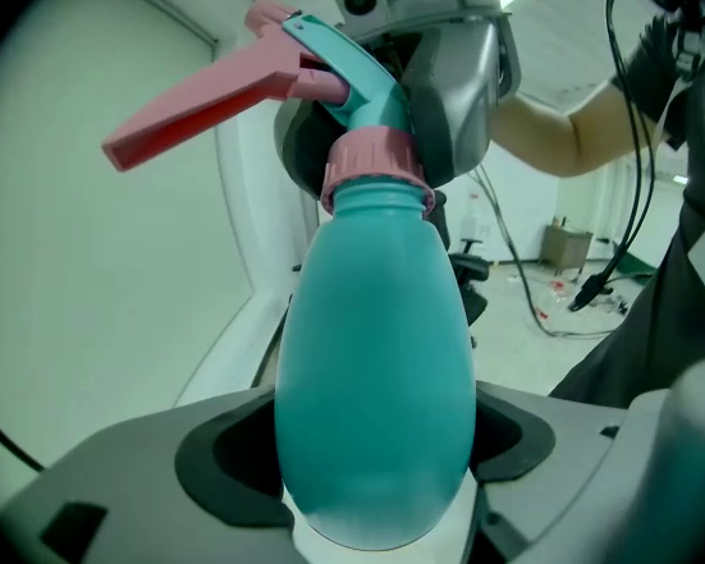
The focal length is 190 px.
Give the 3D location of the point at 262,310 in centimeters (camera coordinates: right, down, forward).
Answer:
(-73.5, 22.7, 151.5)

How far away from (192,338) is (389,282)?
4.439 feet

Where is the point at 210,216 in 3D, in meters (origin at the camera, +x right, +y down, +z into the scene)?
(-0.999, -0.460, 1.179)

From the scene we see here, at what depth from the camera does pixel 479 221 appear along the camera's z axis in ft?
7.123

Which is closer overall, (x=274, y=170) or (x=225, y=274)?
(x=225, y=274)

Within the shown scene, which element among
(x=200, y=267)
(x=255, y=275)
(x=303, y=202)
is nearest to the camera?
(x=200, y=267)

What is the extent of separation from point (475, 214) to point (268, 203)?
2397 millimetres

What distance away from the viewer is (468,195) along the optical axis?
204.8cm

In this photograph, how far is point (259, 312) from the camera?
1.470m

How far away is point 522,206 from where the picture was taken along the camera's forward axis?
2099mm

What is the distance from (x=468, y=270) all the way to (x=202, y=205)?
6.446 feet

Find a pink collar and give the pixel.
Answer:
[378,166]

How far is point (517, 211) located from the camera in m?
2.134

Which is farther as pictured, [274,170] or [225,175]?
[274,170]

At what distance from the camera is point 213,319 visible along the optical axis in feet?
3.804

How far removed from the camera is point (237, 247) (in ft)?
4.916

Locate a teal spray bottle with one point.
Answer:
(375, 381)

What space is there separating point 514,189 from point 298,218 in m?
2.977

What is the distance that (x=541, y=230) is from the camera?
224.5 cm
